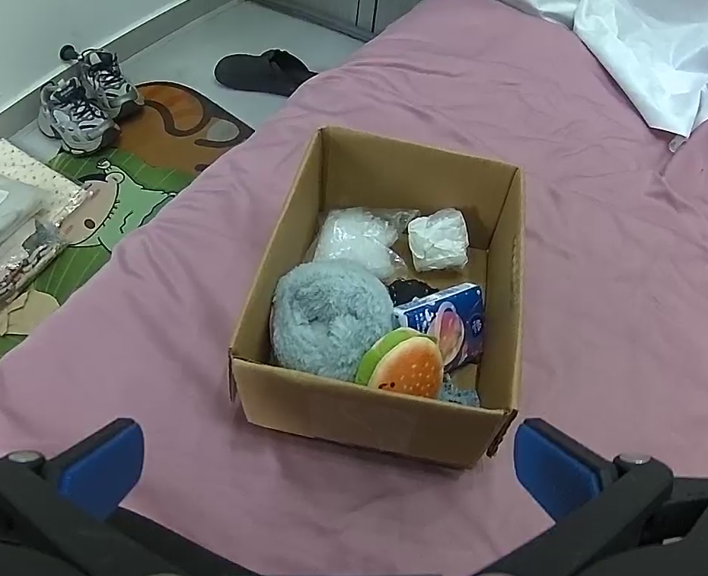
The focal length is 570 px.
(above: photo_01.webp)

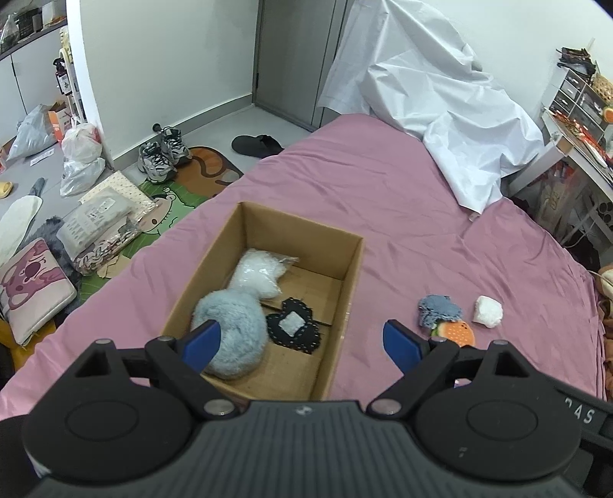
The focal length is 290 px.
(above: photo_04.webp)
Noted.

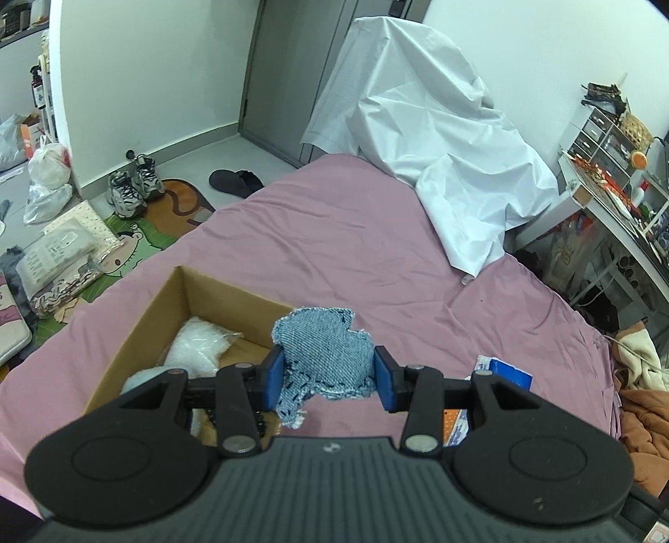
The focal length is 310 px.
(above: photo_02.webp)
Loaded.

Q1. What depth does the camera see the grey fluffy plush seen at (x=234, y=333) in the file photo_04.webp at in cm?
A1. 26.1 centimetres or so.

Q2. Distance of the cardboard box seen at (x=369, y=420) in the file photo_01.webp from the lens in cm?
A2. Roughly 30.5 centimetres.

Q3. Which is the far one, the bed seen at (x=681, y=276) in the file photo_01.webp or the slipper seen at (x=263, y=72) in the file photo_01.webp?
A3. Farther: the slipper

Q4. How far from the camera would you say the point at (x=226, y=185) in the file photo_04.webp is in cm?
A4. About 109.5 centimetres from the camera.

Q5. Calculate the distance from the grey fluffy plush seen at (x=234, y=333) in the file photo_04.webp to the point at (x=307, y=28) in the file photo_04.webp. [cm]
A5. Looks like 138.4 centimetres.

